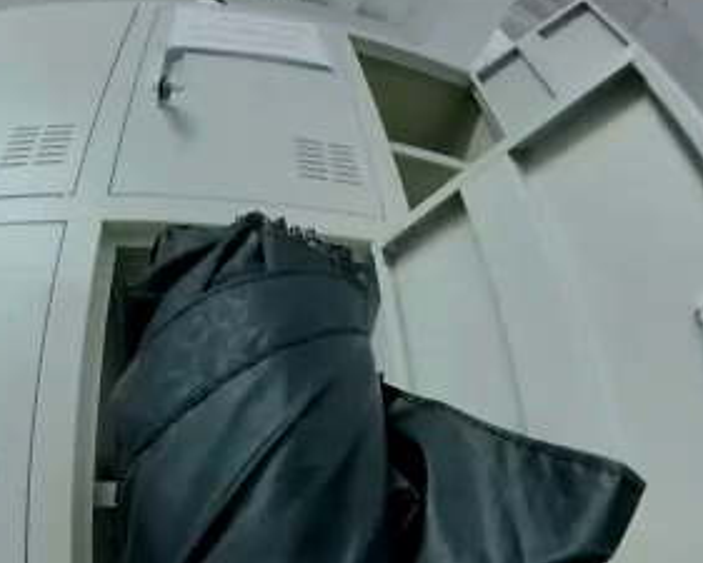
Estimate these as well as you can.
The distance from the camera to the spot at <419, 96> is 74.2 centimeters.
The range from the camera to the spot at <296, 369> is 8.8 centimeters.
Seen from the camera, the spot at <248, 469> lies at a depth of 7.2 centimeters.
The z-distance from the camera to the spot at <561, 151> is 26.2 centimeters.
